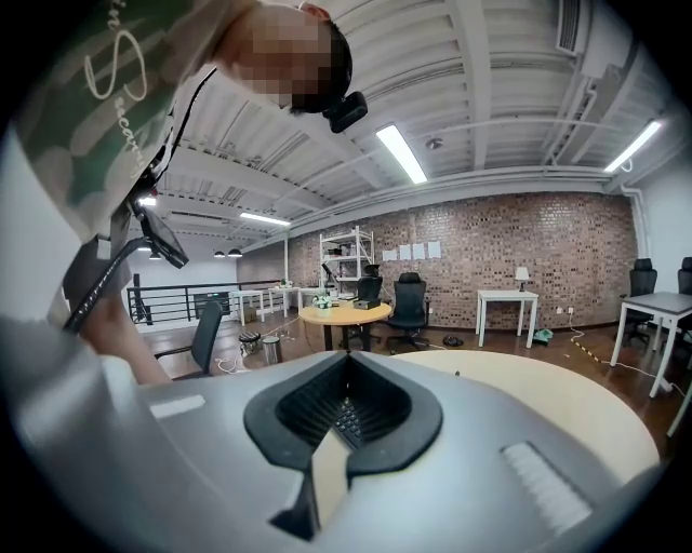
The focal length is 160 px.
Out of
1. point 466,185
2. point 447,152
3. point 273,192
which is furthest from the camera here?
point 273,192

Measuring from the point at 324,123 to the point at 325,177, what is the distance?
4.498 ft

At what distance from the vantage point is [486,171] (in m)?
1.756

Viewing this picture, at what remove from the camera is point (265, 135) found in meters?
1.622

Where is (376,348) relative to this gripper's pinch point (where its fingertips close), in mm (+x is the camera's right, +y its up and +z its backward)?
(403, -1071, -2144)

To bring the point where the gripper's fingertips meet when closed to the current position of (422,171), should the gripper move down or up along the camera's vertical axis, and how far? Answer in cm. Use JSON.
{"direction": "up", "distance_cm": 132.4}

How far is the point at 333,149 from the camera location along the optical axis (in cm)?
174.8

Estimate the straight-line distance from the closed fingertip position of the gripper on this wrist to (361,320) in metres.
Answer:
1.270

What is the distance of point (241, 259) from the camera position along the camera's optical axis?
6.295m

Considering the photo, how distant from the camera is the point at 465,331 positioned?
2438 millimetres

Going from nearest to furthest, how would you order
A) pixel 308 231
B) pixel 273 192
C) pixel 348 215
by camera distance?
pixel 273 192, pixel 348 215, pixel 308 231

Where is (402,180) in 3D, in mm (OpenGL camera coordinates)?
(1076, 1866, -2976)

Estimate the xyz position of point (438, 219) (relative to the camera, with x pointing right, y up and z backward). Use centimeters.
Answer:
(162.0, 96.3, -269.0)

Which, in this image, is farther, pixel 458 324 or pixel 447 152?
pixel 458 324

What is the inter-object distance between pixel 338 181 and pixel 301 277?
9.519 feet

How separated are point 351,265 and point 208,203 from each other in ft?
12.704

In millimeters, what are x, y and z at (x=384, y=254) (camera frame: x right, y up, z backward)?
(717, 374, -3327)

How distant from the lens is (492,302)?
2186mm

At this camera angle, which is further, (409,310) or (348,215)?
(348,215)

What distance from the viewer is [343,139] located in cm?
176.0

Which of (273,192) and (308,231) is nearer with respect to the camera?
(273,192)

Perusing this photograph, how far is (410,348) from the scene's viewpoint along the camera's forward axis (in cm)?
214.6

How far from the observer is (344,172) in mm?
2693

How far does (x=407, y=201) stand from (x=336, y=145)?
1.819 m

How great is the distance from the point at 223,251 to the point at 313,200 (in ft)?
14.391

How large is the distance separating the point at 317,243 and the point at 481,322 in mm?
3993

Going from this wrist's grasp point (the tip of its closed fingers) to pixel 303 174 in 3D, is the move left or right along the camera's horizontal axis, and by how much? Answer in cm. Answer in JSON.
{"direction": "left", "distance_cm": 86.0}
